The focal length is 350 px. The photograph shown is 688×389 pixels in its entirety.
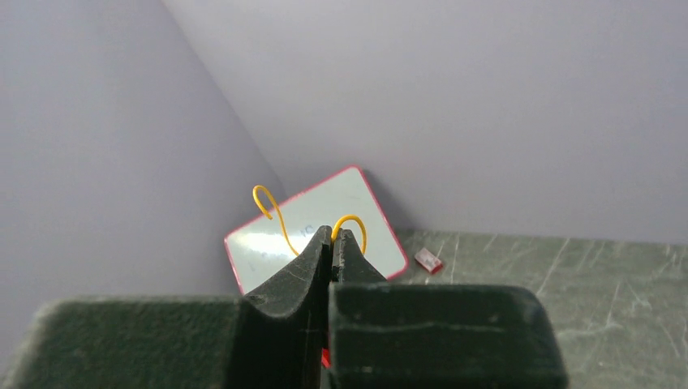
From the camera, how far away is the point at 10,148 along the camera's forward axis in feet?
2.12

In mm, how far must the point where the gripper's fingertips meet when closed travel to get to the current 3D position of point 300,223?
771

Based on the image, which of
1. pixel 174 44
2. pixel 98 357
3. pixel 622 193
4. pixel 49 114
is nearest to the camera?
pixel 98 357

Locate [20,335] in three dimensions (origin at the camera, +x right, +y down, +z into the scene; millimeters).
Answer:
(-613, 266, 648)

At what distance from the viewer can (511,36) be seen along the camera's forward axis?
1.854 feet

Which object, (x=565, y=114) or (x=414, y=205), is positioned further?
(x=414, y=205)

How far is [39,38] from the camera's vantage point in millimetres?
680

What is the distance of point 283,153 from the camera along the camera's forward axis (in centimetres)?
104.8

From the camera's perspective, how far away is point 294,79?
2.757ft

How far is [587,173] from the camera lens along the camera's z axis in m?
0.65

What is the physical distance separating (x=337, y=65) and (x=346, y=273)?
728 mm

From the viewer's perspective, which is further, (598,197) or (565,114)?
(598,197)

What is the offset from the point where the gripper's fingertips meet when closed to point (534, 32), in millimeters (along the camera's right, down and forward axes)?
(294, -271, 398)

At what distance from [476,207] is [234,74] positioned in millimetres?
703

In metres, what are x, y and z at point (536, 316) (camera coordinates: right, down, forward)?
(0.017, 0.012, 0.033)

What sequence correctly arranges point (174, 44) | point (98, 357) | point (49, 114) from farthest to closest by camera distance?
point (174, 44) → point (49, 114) → point (98, 357)

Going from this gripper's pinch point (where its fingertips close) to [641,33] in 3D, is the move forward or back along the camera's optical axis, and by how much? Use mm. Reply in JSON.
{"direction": "forward", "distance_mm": 339}

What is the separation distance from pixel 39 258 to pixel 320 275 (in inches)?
32.80

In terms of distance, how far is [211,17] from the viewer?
33.02 inches

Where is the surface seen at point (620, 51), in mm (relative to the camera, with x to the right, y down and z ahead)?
(397, -208, 512)

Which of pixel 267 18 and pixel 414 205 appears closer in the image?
pixel 267 18

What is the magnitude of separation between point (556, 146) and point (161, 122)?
0.88 metres

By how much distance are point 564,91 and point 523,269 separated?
1.208 ft

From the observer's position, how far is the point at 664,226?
64.6 cm

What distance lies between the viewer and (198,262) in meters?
0.93

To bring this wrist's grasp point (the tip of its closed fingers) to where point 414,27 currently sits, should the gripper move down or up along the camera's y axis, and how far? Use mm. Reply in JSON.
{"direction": "up", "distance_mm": 316}

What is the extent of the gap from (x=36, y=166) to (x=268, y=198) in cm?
56.6
